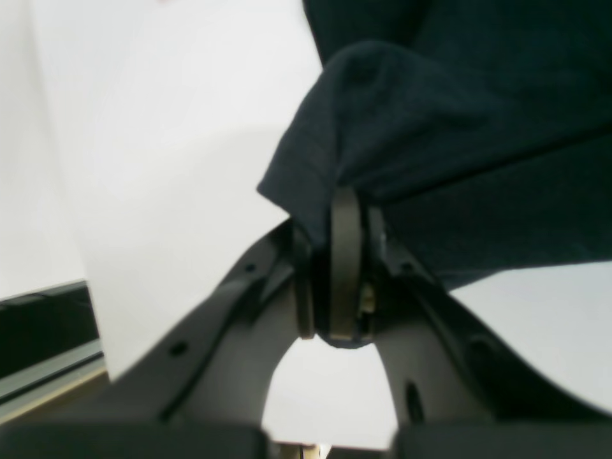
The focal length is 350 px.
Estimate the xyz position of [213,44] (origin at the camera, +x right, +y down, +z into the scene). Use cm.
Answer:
(-6.8, -13.8, 26.5)

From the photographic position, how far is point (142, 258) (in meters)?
0.322

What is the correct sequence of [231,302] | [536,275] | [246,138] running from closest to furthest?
[231,302]
[536,275]
[246,138]

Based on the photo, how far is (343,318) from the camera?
0.330 ft

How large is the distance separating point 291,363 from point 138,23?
11.86 inches

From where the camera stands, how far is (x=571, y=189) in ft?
0.472

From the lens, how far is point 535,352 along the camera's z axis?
184mm

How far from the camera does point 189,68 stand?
0.278 meters

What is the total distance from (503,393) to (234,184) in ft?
0.788

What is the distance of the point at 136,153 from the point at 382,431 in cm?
29.6

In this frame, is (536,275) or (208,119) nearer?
(536,275)

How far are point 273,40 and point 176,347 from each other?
233 millimetres

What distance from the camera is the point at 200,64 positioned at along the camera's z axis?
0.273m

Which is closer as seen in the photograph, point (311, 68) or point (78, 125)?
point (311, 68)

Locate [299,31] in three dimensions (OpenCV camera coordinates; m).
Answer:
(-0.004, -0.132, 0.232)

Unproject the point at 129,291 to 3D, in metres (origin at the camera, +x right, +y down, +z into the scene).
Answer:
(-0.163, 0.058, 0.335)

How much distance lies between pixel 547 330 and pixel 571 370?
25mm

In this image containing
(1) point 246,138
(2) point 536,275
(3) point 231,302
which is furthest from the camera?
(1) point 246,138

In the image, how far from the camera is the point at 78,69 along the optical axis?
0.339m

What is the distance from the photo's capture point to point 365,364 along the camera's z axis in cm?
23.3

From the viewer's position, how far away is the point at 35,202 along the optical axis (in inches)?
16.50

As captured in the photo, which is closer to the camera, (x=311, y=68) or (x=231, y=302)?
(x=231, y=302)
